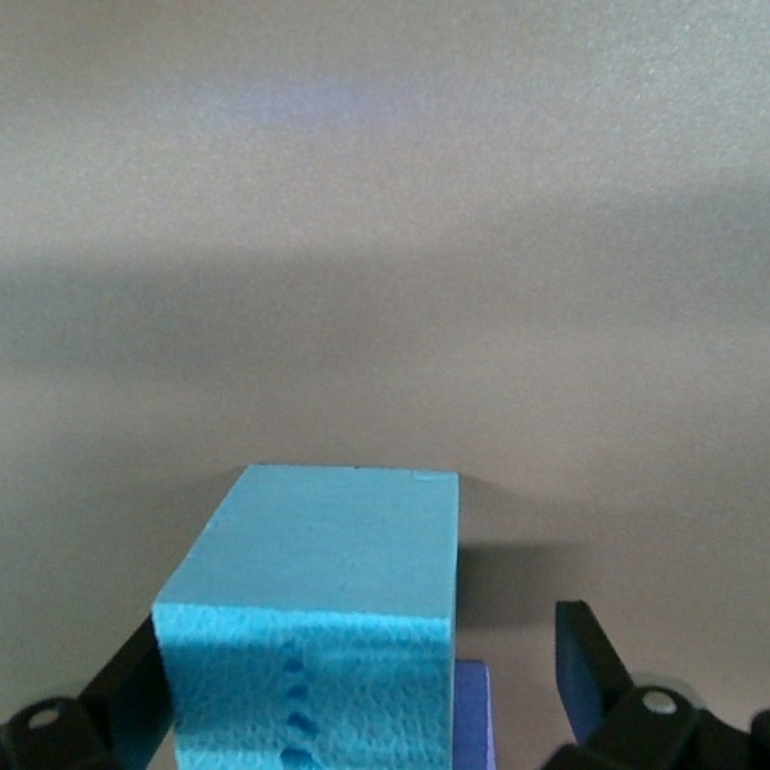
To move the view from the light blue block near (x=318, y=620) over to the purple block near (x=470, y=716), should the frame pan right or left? Right
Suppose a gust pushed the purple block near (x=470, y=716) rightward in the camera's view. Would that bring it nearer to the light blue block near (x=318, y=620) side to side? No
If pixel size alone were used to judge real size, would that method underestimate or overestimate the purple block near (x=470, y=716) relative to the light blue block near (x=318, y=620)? Underestimate
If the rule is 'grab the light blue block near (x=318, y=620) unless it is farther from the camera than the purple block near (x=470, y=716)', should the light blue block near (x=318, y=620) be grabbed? Yes
